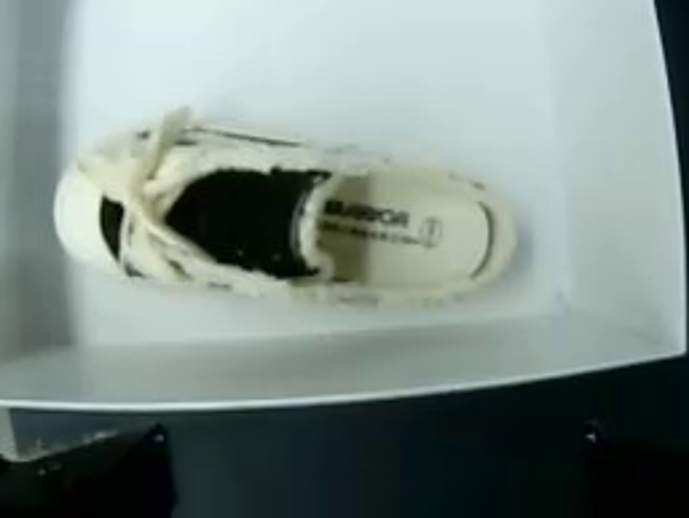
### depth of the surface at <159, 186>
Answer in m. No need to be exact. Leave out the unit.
0.27

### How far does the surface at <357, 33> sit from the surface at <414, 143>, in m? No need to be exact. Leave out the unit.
0.08

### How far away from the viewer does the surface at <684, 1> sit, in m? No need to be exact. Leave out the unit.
0.33

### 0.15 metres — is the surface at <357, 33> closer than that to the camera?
No.

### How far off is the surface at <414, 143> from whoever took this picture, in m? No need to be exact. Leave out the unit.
0.34

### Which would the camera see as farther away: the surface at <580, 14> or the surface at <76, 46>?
surface at <76, 46>

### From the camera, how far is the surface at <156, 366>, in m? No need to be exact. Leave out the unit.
0.28

